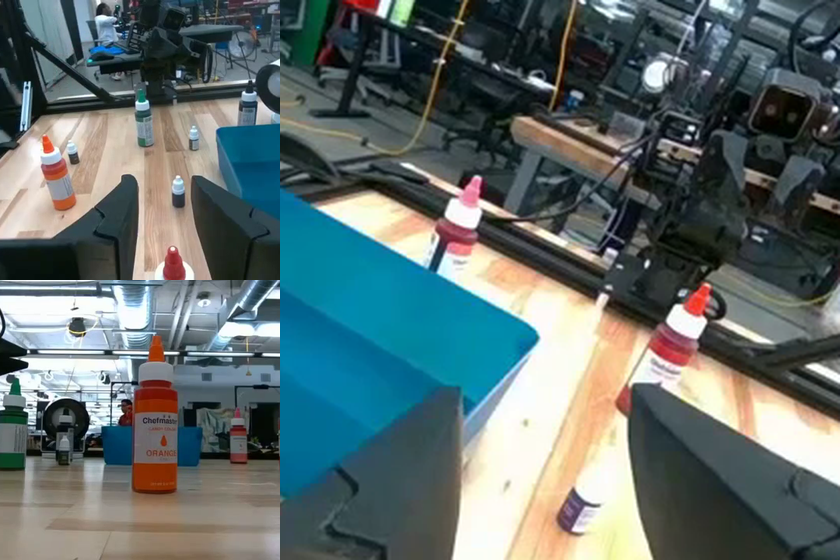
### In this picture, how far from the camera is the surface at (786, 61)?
The surface at (786, 61) sits about 627 millimeters away.

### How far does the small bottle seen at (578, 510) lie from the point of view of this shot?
Close to 366 millimeters.

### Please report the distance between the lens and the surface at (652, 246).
It's about 751 millimeters away.

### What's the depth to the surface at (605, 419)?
Close to 512 millimeters.

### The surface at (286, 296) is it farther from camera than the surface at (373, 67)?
No

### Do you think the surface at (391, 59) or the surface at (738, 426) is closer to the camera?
The surface at (738, 426) is closer to the camera.

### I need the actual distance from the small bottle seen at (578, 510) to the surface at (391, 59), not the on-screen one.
Around 3939 millimeters.

